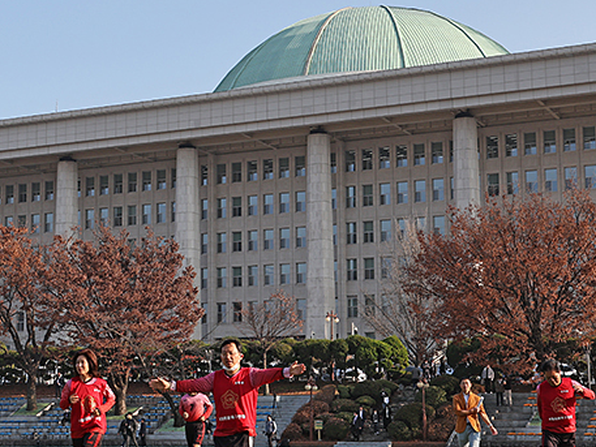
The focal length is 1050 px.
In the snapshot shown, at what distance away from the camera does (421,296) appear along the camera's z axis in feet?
164

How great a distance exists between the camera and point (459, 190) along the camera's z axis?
265ft

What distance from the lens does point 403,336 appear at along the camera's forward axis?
61686 mm

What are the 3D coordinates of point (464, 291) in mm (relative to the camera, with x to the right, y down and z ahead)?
(7200, 2958, 46331)

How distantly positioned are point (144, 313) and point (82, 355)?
41.5 m

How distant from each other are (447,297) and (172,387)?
35597mm

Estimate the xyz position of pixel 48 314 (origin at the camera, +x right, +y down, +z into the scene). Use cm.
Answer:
(-1371, 503, 5689)

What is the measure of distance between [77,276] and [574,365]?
25.8 metres

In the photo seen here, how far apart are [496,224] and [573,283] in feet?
15.8

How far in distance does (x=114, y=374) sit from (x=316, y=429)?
12010 millimetres

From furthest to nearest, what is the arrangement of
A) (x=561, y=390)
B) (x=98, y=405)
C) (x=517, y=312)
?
1. (x=517, y=312)
2. (x=561, y=390)
3. (x=98, y=405)

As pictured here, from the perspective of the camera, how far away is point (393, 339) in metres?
61.0

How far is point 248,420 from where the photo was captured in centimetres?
1164

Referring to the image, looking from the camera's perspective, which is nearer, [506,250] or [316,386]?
[506,250]

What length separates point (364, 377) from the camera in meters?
59.1

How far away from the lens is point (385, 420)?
45915 mm

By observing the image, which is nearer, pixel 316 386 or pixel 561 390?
pixel 561 390

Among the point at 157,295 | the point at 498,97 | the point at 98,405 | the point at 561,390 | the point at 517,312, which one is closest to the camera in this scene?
the point at 98,405

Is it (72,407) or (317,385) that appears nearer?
(72,407)

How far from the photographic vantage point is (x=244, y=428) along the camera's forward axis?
1158cm

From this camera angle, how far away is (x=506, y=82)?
80152 mm

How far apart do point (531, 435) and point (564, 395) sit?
26450mm

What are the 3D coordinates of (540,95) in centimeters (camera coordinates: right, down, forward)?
(1773, -936, 7951)
